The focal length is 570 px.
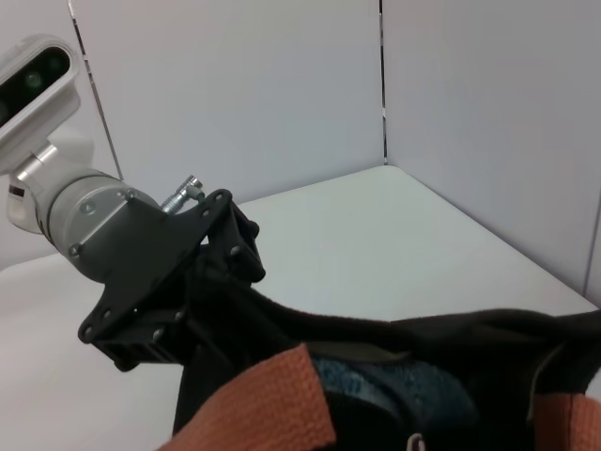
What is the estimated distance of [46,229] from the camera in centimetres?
32.0

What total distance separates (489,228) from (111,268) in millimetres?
557

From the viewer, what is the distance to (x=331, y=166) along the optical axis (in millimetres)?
887

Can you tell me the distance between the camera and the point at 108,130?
738mm

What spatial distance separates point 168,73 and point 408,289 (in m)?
0.405

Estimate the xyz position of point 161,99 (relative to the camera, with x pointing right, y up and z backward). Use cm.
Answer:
(-18.9, 16.6, -74.2)

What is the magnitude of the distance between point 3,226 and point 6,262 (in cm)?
5.2

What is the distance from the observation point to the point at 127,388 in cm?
54.1

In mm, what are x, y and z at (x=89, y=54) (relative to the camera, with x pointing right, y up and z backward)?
(-260, 206, -687)

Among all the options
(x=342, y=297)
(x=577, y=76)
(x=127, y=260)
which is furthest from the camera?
(x=342, y=297)

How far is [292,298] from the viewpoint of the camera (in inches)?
25.19

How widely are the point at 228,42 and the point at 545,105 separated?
397mm

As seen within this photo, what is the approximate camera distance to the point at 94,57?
69.1 centimetres

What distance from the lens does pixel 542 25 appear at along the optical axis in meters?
0.529

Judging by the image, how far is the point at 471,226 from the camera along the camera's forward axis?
2.417ft

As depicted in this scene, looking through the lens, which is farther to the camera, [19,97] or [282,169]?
[282,169]

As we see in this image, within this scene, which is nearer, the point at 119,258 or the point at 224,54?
the point at 119,258

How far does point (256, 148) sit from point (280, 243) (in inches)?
6.37

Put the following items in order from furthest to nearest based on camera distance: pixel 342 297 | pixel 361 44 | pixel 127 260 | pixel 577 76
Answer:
pixel 361 44 > pixel 342 297 > pixel 577 76 > pixel 127 260

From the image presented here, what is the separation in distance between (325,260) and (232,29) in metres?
0.319

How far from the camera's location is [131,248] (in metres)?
0.256

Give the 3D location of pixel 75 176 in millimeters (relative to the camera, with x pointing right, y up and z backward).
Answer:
(-127, 28, -315)

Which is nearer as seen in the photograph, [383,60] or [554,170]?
[554,170]
